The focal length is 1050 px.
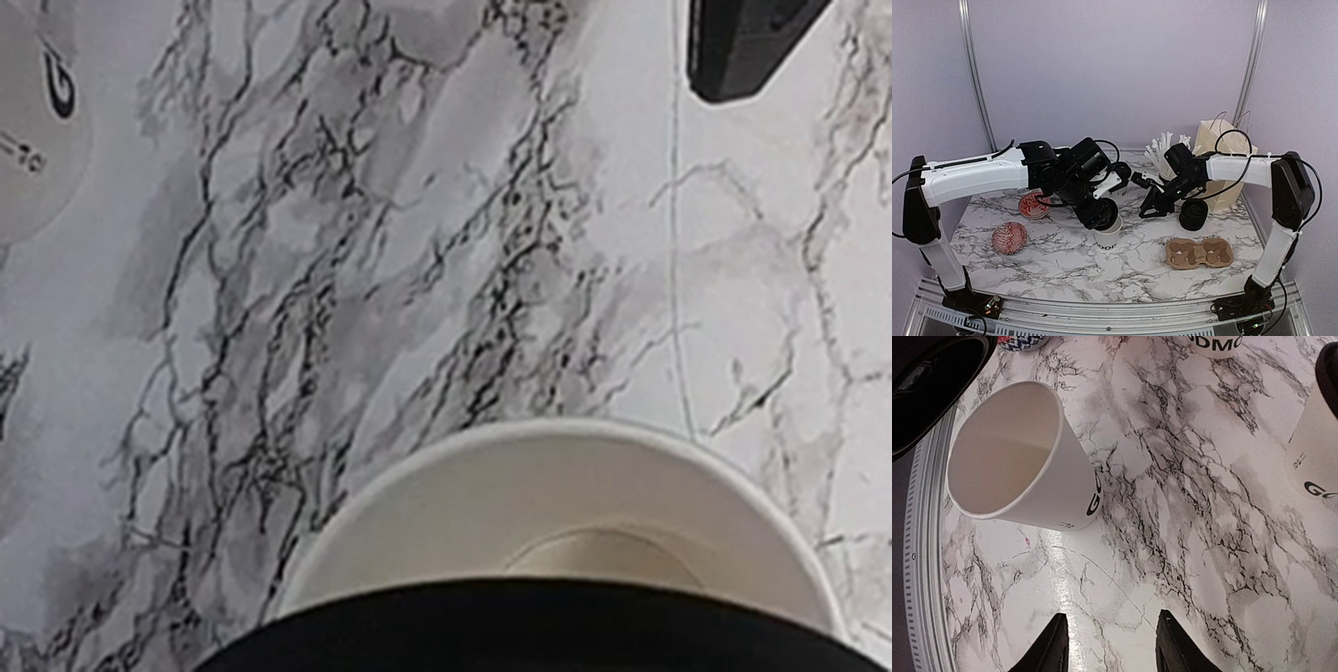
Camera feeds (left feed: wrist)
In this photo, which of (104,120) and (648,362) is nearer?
(648,362)

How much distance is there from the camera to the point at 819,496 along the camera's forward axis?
0.241 meters

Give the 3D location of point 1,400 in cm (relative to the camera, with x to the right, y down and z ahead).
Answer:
(-13.1, 1.6, 29.0)

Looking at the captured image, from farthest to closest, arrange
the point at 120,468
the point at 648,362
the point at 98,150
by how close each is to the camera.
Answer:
1. the point at 98,150
2. the point at 120,468
3. the point at 648,362

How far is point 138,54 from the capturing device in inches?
11.98

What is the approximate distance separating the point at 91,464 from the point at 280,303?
70mm

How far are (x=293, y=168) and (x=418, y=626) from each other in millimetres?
225

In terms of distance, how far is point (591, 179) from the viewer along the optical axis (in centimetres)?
26.8

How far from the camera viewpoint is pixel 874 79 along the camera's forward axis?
26.0cm

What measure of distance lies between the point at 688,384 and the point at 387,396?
2.99 inches

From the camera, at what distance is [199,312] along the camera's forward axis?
0.926ft

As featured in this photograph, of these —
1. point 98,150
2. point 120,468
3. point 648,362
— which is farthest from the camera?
point 98,150

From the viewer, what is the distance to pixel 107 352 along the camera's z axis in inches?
11.25

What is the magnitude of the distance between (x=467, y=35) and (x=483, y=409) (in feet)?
0.340

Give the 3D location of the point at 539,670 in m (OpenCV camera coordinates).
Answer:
(0.006, 0.023, 0.069)

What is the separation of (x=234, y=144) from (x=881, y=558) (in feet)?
0.670

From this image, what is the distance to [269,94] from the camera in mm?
292

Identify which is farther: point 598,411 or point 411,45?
point 411,45

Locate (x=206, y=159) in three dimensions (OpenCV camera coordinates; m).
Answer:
(-0.068, -0.050, 0.291)

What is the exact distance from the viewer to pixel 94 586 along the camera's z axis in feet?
0.895

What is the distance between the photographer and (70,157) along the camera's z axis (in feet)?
0.946

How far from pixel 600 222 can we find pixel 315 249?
7.6cm
